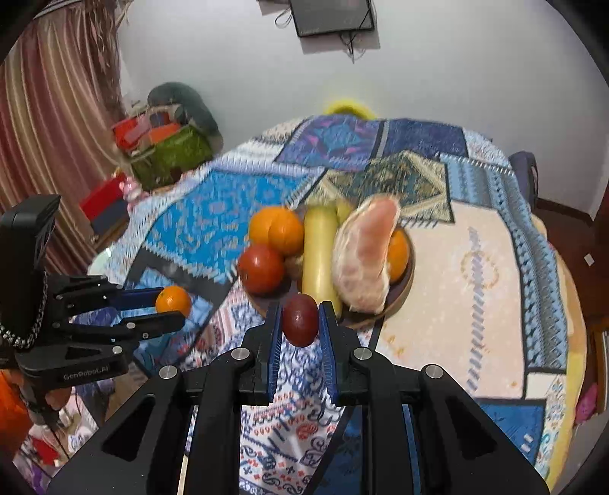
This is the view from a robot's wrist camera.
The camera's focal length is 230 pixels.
Now find how far the surface at (445, 347) is from the surface at (444, 83). (in mm)

1287 millimetres.

Which of the surface at (225, 248) and the surface at (463, 107) is the camera farther from?

The surface at (463, 107).

Give an estimate of the distance between the surface at (463, 107) and the surface at (313, 111). (in mm)

858 millimetres.

Give me the depth of the surface at (445, 347). (in mm)

170 millimetres.

Estimate the distance between the camera and the surface at (444, 83). (in mm)

791 millimetres.

Which object lies further away from the lens, the surface at (313, 111) or the surface at (278, 423)?

The surface at (313, 111).

does the camera sit more than 360 millimetres from the surface at (493, 326)
Reply YES or NO.

NO.

